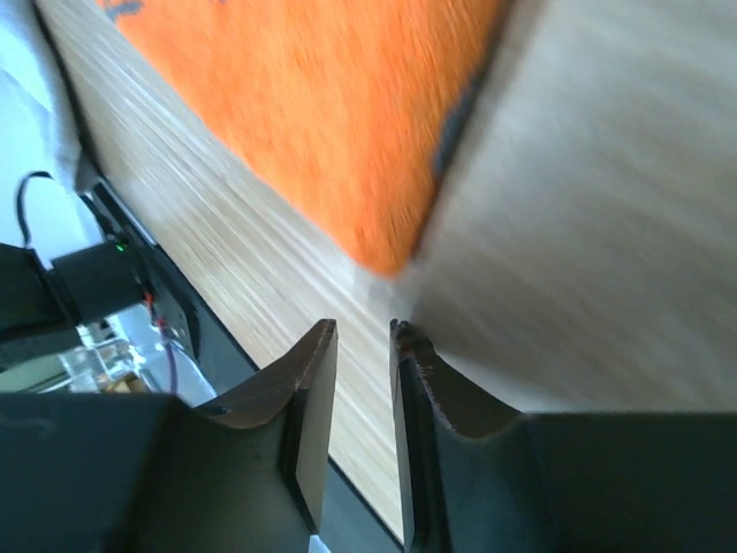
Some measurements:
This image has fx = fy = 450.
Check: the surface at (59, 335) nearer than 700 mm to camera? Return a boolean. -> true
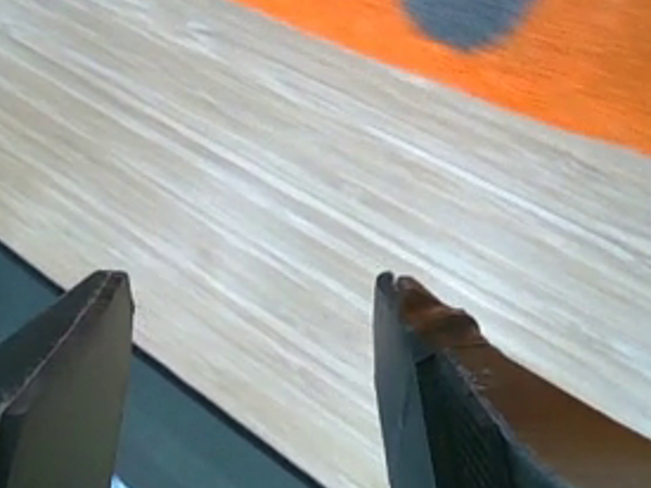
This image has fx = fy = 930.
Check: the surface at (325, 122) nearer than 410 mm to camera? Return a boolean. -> true
